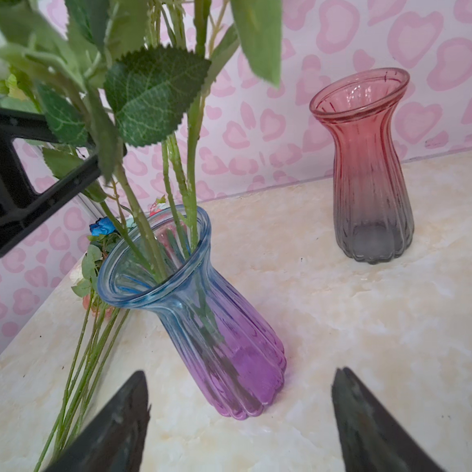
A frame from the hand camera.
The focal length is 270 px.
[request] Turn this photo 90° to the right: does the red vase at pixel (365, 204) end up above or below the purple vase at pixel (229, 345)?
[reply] Below
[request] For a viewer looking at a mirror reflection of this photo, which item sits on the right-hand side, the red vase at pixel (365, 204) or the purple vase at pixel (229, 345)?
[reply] The purple vase
